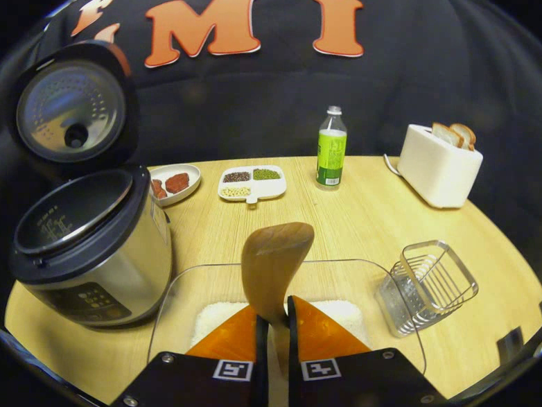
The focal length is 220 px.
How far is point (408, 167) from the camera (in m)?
0.478
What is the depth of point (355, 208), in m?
0.419
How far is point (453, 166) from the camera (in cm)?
32.3
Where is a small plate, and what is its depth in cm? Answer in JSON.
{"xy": [166, 171], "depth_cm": 57.9}
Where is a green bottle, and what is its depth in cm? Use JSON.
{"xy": [333, 130], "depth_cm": 41.1}
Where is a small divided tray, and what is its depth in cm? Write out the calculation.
Location: (265, 188)
Opposite edges: (218, 187), (285, 182)
Size in the image = sqrt((285 - 218)^2 + (187 - 182)^2) = 67 px
Physical size: about 15.6 cm
Distance = focal length * physical size / size in the image = 220 * 15.6 / 67 = 51.2 cm
